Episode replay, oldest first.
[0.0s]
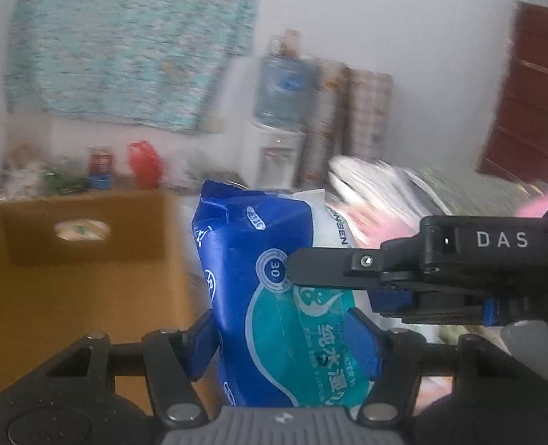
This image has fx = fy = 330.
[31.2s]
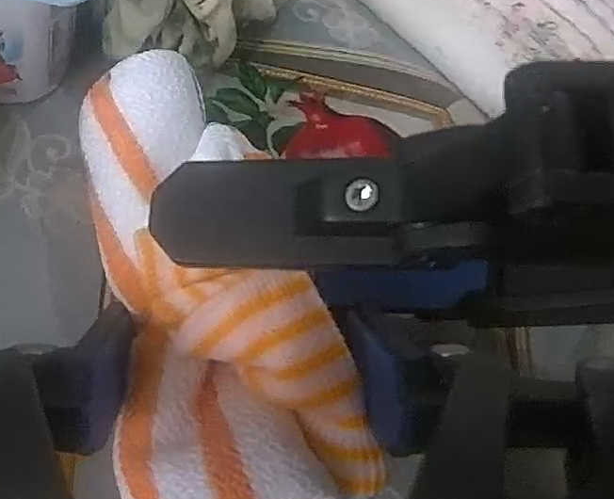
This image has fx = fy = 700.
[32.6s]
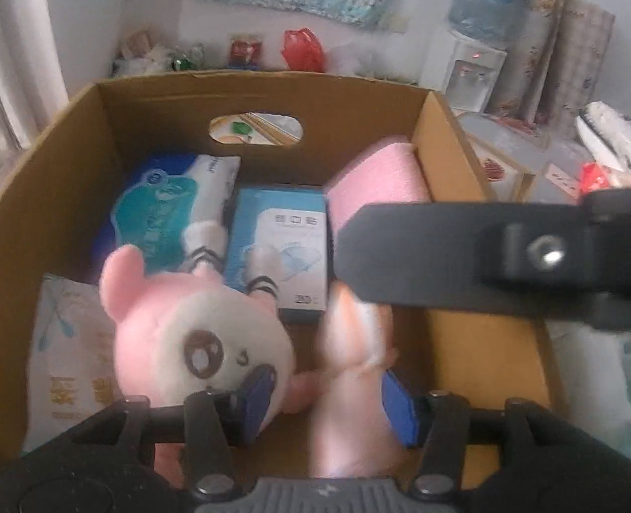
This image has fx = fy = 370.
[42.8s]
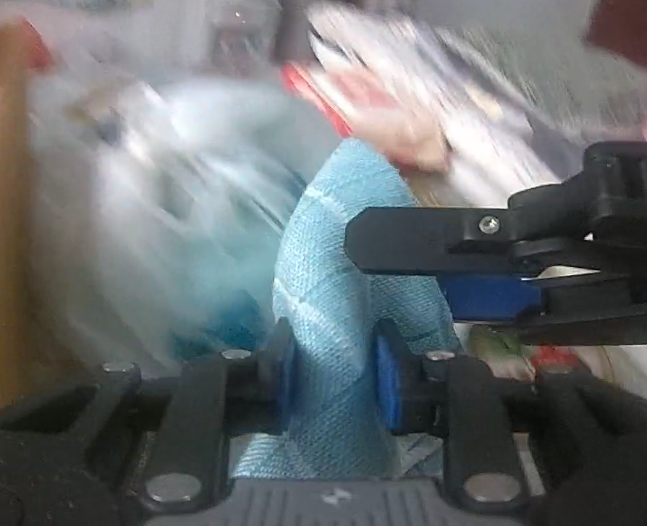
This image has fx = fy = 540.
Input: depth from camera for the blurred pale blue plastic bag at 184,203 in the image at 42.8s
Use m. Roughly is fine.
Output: 0.3 m
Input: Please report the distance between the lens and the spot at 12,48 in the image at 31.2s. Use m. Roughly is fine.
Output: 0.2 m
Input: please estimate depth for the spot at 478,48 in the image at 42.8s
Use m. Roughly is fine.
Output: 0.8 m
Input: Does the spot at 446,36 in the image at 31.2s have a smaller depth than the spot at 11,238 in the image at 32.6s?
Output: no
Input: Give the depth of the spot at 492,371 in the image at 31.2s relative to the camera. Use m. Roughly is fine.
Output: 0.1 m
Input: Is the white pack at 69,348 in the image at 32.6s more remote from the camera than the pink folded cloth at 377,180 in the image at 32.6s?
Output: no
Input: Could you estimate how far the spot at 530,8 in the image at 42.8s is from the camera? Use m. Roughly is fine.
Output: 2.2 m
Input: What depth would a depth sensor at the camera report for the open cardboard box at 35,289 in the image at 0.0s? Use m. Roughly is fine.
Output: 0.4 m
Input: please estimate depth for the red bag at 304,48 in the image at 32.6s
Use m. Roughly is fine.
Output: 1.5 m
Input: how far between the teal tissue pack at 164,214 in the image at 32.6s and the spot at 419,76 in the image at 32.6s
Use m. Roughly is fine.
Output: 1.8 m
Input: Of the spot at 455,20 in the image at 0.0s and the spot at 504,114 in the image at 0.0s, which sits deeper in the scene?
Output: the spot at 504,114 in the image at 0.0s
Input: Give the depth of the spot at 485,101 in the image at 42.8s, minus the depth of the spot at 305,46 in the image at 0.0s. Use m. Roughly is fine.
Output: -1.2 m
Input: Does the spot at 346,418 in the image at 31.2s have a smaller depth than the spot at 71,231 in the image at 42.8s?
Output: yes
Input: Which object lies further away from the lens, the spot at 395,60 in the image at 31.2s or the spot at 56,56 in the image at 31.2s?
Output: the spot at 395,60 in the image at 31.2s
